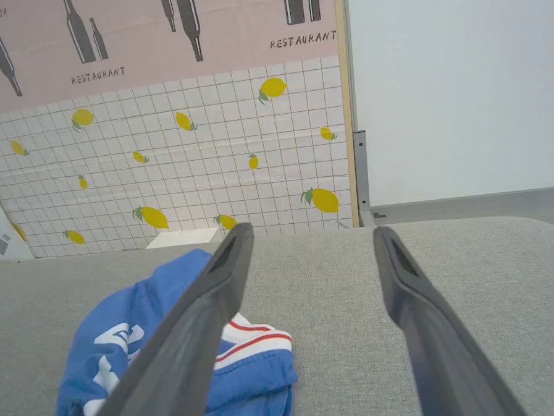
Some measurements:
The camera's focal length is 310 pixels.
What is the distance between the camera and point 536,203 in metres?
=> Point 536,203 has a depth from the camera of 1.060 m.
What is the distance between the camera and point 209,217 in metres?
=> The camera sees point 209,217 at a depth of 1.050 m.
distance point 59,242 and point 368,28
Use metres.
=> Measured point to point, point 59,242 and point 368,28 are 1.317 m apart.
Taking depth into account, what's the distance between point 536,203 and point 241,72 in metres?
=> The direct distance between point 536,203 and point 241,72 works out to 1.162 m.
